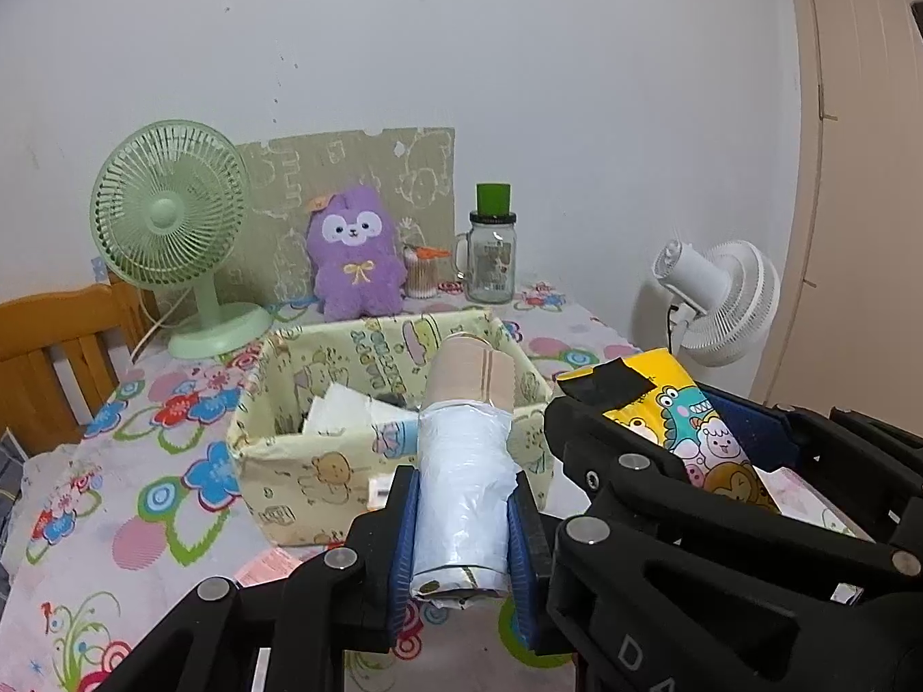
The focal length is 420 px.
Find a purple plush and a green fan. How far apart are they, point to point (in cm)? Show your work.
Purple plush: pixel (351, 237), depth ≈ 57.9 cm
Green fan: pixel (169, 194), depth ≈ 36.5 cm
Gap across the image ≈ 17.2 cm
Depth gap = 57.9 - 36.5 = 21.4 cm
Total distance = sqrt(gap across the image^2 + depth gap^2) = sqrt(17.2^2 + 21.4^2) = 27.5 cm
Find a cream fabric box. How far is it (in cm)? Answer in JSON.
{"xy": [306, 486], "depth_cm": 22.6}
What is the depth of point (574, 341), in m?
0.538
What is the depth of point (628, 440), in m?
0.092
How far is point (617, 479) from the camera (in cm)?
7.6
